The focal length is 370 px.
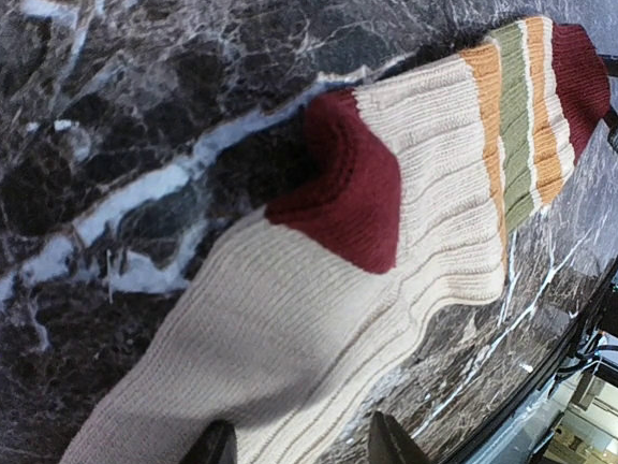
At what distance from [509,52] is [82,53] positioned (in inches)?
4.99

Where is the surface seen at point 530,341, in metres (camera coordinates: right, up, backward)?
(0.167, -0.080, -0.234)

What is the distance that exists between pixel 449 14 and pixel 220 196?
0.087m

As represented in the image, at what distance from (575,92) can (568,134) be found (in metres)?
0.021

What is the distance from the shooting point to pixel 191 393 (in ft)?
0.260

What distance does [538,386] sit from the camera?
317 mm

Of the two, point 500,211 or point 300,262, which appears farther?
point 500,211

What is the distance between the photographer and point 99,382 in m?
0.069

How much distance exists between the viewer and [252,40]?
2.62 inches

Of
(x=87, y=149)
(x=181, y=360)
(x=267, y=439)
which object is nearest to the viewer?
(x=87, y=149)

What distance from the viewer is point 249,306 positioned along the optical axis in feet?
0.265

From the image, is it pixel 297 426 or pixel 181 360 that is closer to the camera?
pixel 181 360

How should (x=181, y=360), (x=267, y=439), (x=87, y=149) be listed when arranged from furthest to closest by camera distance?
(x=267, y=439)
(x=181, y=360)
(x=87, y=149)

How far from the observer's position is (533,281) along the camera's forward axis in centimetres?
19.5

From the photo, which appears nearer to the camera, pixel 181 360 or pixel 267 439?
pixel 181 360

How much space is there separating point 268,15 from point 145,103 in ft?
0.101

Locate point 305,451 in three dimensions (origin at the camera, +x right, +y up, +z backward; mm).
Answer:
(-1, -74, -110)

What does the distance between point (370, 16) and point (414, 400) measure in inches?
5.91

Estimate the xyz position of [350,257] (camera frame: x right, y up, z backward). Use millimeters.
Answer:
(10, -6, -85)

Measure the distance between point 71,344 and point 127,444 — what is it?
0.106ft

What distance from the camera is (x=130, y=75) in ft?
0.184

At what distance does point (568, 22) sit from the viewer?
144 mm

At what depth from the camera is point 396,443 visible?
2.90 inches
